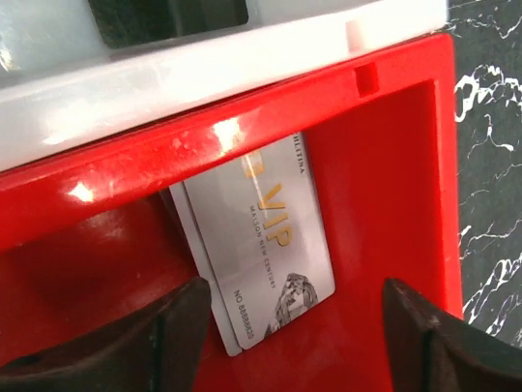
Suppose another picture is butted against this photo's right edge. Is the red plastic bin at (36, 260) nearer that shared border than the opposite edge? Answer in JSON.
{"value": "no"}
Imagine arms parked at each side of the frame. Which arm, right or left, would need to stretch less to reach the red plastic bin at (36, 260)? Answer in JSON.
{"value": "left"}
